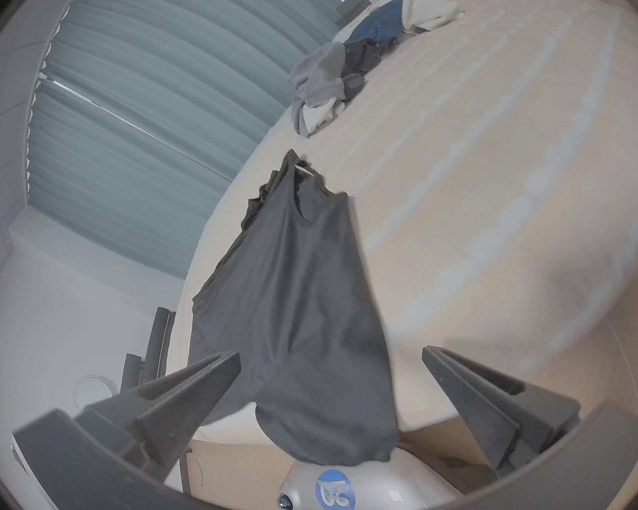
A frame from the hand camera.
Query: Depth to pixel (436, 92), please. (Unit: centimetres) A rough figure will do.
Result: around 18 centimetres
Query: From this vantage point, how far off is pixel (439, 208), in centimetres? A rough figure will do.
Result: around 14 centimetres
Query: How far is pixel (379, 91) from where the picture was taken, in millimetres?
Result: around 286 millimetres
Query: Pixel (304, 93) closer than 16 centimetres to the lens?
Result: no
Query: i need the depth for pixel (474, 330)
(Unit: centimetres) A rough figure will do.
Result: around 9 centimetres
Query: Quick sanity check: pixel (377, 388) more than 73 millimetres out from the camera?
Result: yes
